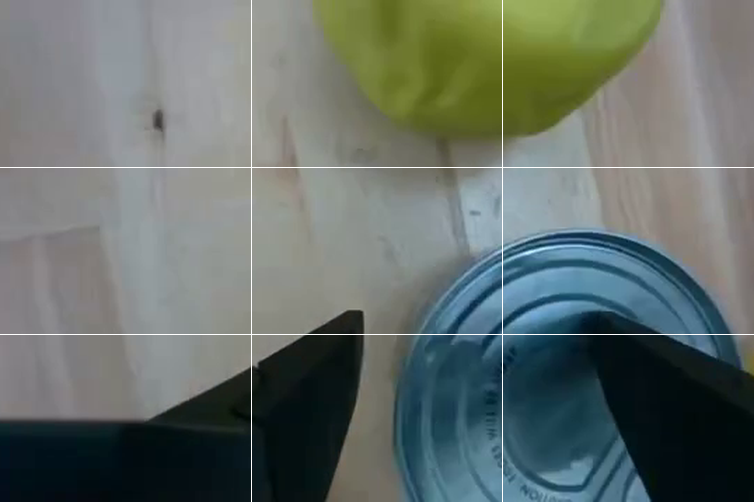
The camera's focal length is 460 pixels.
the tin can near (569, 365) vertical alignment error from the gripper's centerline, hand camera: 0.008 m down
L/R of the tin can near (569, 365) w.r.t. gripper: right
